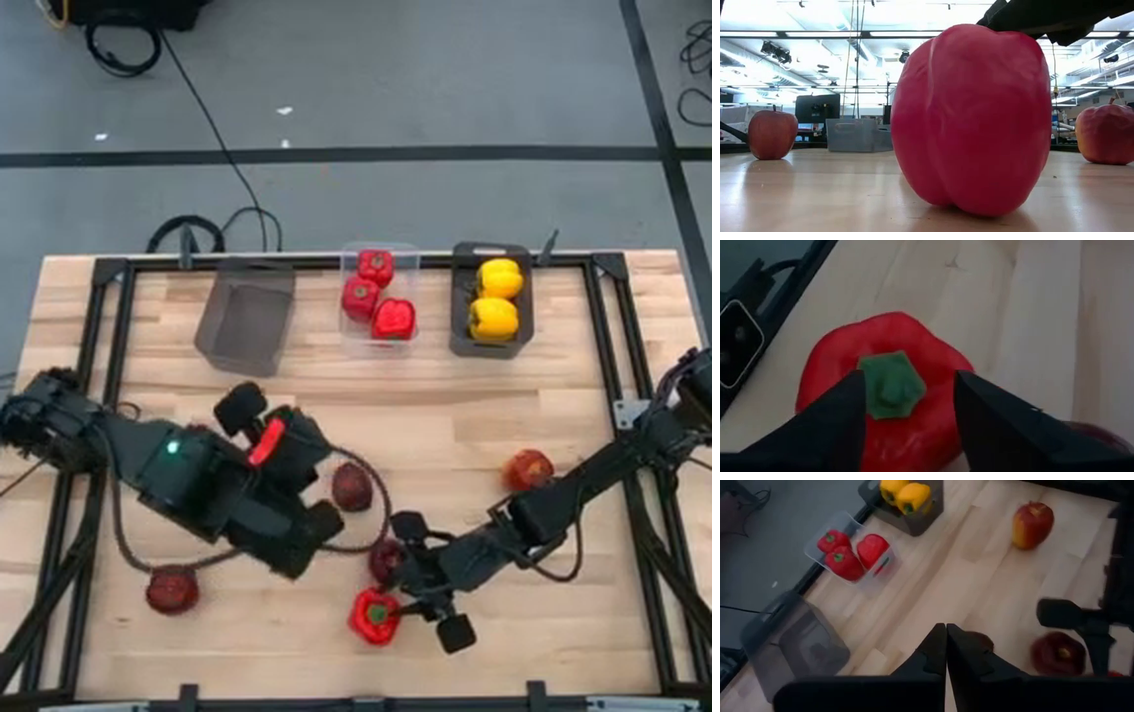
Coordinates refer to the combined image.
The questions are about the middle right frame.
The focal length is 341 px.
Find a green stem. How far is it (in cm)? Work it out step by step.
Location: (891, 384)
Opposite edges: (886, 353), (900, 418)
Apparent size = sqrt((900 - 886)^2 + (418 - 353)^2) = 66 px
Real size ≈ 2.4 cm
Distance = focal length * real size / apparent size = 341 * 2.4 / 66 = 12.4 cm
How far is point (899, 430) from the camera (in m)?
0.123
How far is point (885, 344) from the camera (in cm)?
13.6
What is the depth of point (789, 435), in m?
0.064
